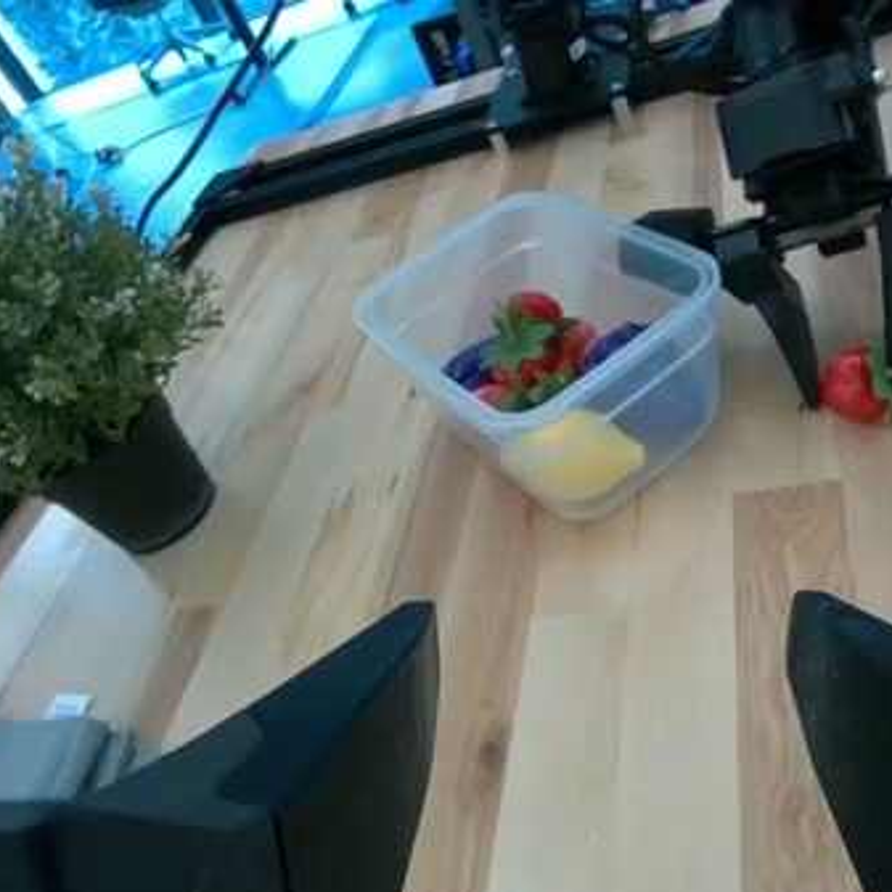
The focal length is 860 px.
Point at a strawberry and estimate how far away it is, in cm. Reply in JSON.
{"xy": [858, 395], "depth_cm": 37.4}
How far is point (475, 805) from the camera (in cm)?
31.9
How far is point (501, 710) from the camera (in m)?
0.345
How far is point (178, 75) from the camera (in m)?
3.894
